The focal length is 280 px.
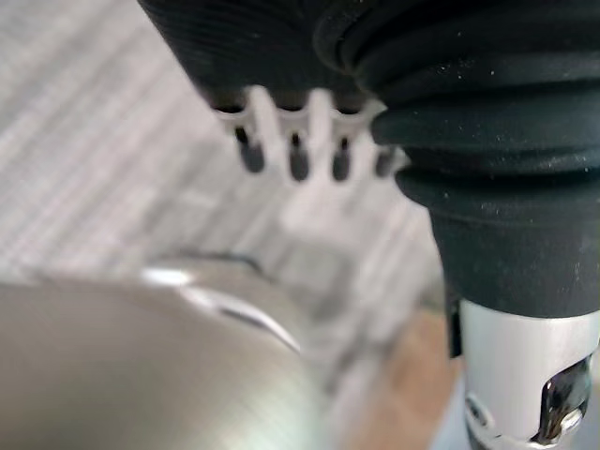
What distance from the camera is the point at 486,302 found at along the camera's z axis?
7.5 cm

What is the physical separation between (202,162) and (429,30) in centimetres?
51.6

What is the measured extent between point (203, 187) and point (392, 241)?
1.318 feet

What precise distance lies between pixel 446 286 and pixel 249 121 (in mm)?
120

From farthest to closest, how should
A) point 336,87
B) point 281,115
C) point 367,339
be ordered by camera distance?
point 367,339, point 281,115, point 336,87

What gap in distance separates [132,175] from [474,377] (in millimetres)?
541

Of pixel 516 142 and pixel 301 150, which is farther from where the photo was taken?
pixel 301 150

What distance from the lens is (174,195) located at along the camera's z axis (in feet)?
1.62

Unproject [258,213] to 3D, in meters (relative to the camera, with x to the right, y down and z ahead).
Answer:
(-0.097, -0.039, 0.536)

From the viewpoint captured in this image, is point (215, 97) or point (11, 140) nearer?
point (215, 97)

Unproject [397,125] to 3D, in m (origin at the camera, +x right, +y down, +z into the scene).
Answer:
(0.021, -0.026, 0.067)

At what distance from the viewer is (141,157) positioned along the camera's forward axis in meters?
0.48

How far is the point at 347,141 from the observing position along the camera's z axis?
15.6 centimetres

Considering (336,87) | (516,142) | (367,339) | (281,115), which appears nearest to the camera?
(516,142)

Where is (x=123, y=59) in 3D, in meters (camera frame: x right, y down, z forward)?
(-0.319, -0.299, 0.484)

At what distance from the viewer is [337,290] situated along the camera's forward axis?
0.58 m

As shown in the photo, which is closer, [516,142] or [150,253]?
[516,142]

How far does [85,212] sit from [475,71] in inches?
22.05

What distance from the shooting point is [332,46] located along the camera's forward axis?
7.0 cm

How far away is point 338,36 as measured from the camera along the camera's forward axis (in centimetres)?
6.6

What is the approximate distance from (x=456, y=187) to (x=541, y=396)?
0.07 m

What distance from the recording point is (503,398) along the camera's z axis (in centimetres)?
8.6

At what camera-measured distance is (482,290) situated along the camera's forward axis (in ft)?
0.24
